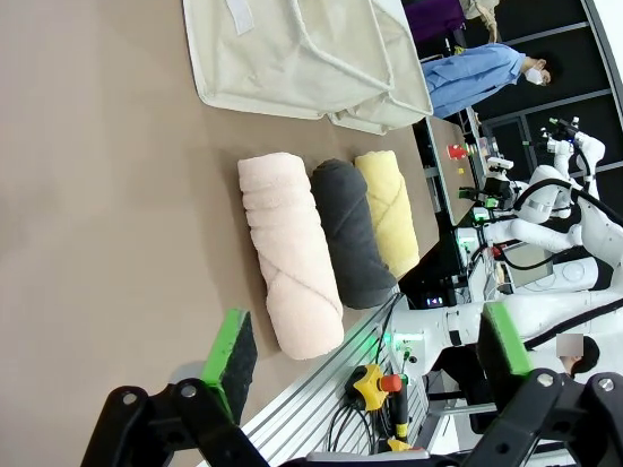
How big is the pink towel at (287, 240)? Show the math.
True size ~ 21.2 cm
Opposite edges: (267, 155), (316, 356)
Size in the image = sqrt((316 - 267)**2 + (356 - 155)**2) = 207 px
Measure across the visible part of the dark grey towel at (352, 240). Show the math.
True size ~ 20.6 cm
Opposite edges: (328, 160), (372, 305)
Size in the image = sqrt((372 - 328)**2 + (305 - 160)**2) = 152 px
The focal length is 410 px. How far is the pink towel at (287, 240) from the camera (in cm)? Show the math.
Distance = focal length * true size / size in the image = 410 * 21.2 / 207 = 42.0 cm
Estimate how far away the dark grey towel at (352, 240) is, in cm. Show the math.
Distance = focal length * true size / size in the image = 410 * 20.6 / 152 = 55.6 cm
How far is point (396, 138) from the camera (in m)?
1.039
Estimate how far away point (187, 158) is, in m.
0.370
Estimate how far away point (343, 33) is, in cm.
62.7
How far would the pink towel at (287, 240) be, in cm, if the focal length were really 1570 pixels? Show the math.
Distance = focal length * true size / size in the image = 1570 * 21.2 / 207 = 160.8 cm
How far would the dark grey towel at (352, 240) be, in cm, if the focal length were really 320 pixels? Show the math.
Distance = focal length * true size / size in the image = 320 * 20.6 / 152 = 43.4 cm
